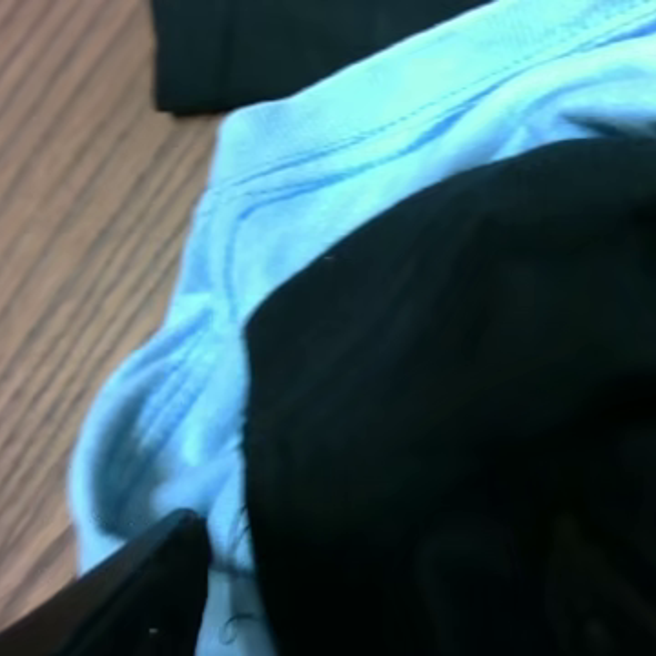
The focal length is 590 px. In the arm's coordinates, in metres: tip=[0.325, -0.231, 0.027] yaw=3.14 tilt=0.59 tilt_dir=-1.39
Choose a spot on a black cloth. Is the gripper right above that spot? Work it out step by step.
Black cloth: pixel (624, 347)
Where the gripper would land: (384, 529)
Error right in the picture ~ 0.044 m
Error up in the picture ~ 0.032 m
Picture right, in the arm's axes = (cos(yaw), sin(yaw)) = (cos(3.14), sin(3.14)) = (-1.000, 0.002)
Picture up, in the arm's axes = (-sin(yaw), cos(yaw)) = (-0.002, -1.000)
Move = error right * picture right + error up * picture up = 0.044 * (-1.000, 0.002) + 0.032 * (-0.002, -1.000) = (-0.044, -0.032) m
Target = tip + move = (0.325, -0.231) + (-0.044, -0.032) = (0.281, -0.263) m
Length of the move = sqrt((-0.044)**2 + (-0.032)**2) = 0.054 m
Lined up (within 0.02 m)? 0.054 >= 0.02, so no
